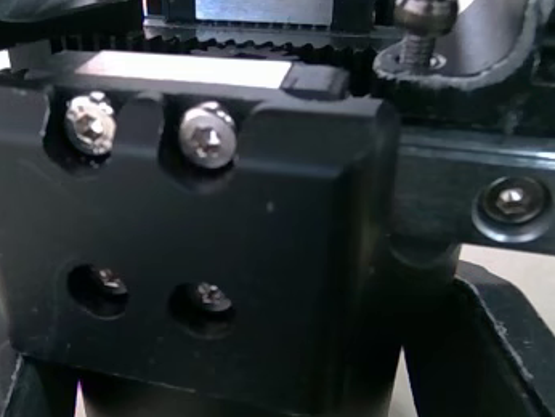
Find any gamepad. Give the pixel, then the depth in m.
I don't see the gamepad anywhere in the frame.
Camera-to-screw at (414, 10) range? Measure in m.
0.063 m.
